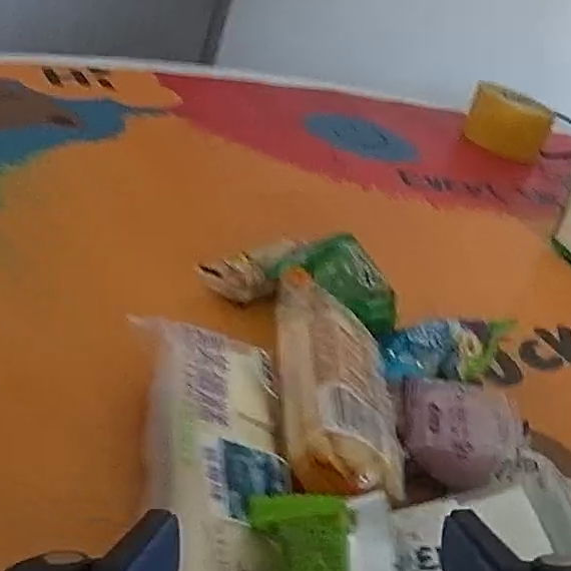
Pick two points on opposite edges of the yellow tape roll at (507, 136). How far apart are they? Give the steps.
Physical size ≈ 7.9 cm
Opposite edges: (467, 108), (547, 141)
Size in the image = √((547 - 467)² + (141 - 108)²) = 87 px
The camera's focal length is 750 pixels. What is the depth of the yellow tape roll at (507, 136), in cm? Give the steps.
Depth = focal length × physical size / size in the image = 750 × 7.9 / 87 = 68.1 cm
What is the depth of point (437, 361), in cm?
29.8
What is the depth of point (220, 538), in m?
0.182
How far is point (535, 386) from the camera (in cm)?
34.7
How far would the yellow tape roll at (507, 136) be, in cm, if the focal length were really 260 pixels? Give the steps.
Depth = focal length × physical size / size in the image = 260 × 7.9 / 87 = 23.6 cm
